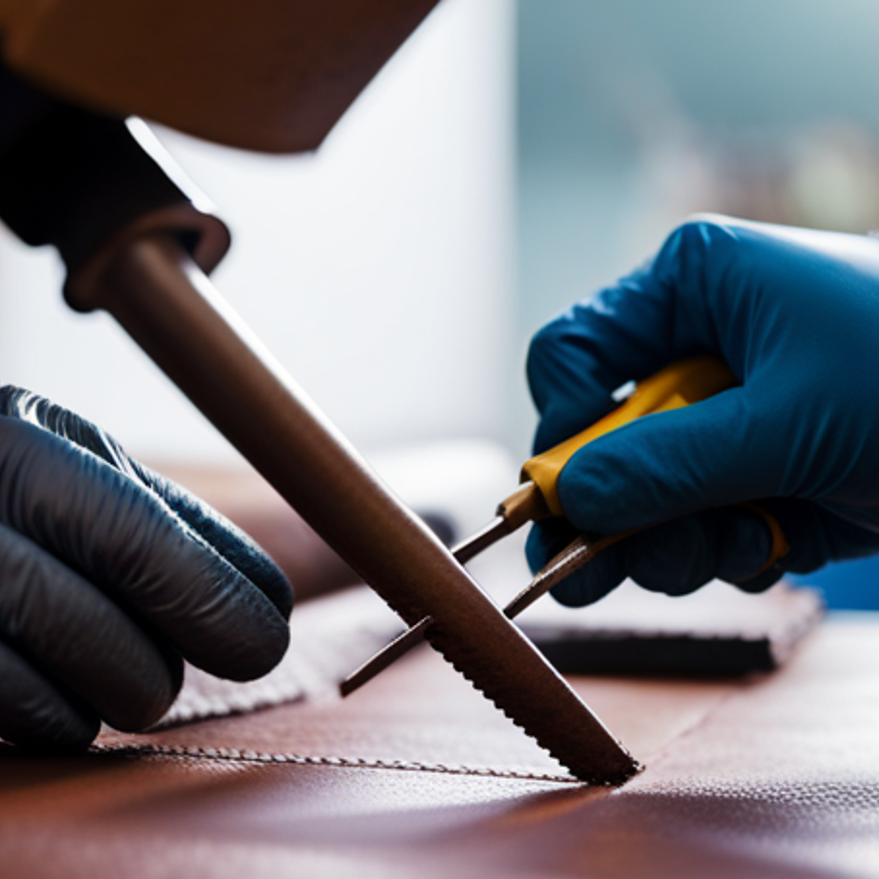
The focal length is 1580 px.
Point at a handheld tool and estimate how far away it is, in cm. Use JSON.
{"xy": [546, 498], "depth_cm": 38.3}
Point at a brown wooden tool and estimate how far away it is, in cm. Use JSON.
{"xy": [337, 490], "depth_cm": 32.3}
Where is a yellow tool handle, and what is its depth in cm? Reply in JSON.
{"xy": [634, 407], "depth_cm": 41.1}
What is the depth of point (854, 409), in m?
0.397
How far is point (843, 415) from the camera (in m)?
0.396
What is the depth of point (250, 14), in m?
0.278
